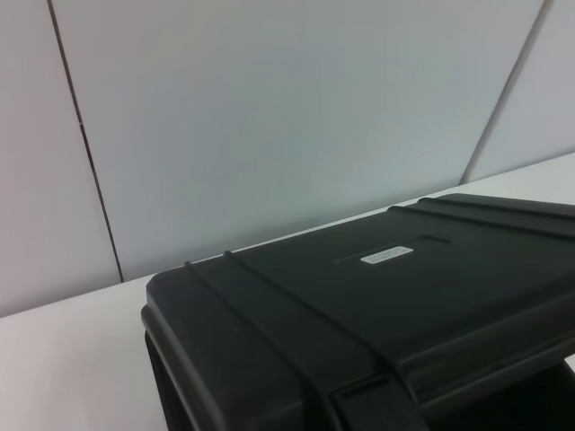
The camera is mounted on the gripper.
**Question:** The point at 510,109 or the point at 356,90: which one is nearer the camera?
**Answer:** Comparing how far the point at 510,109 and the point at 356,90 are from the camera, the nearer is the point at 356,90.

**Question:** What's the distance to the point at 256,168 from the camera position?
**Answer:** Relative to the camera, the point at 256,168 sits at a depth of 49.0 centimeters.

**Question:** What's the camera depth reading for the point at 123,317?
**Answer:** The camera sees the point at 123,317 at a depth of 49.2 centimeters.

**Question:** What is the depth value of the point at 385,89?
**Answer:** The point at 385,89 appears at a camera distance of 48.6 centimeters.

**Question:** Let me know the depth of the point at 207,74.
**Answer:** The point at 207,74 appears at a camera distance of 40.3 centimeters.

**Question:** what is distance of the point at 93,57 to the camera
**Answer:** From the look of it, the point at 93,57 is 36.1 centimeters from the camera.

